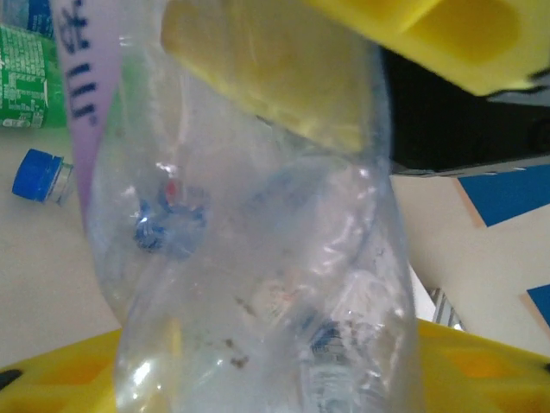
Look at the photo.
I want to know how far the spot at pixel <503, 335> is from the camera.
0.613 m

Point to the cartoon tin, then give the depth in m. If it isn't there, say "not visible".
not visible

green label visible? (Y/N)
Y

